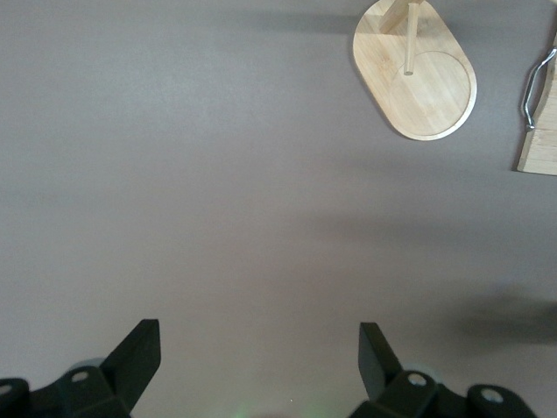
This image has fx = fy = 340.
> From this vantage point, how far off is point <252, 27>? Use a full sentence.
The range from the camera to point <252, 27> is 19.9 in.
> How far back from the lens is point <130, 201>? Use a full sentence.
In camera coordinates, point <130, 201> has a depth of 22.9 in.
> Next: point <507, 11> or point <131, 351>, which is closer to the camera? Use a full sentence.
From the camera's viewpoint, the closer of point <507, 11> and point <131, 351> is point <131, 351>.
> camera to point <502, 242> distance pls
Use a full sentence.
Looking through the camera, point <502, 242> is about 22.1 in away.
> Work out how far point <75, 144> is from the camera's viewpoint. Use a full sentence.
The depth of point <75, 144> is 22.2 in.
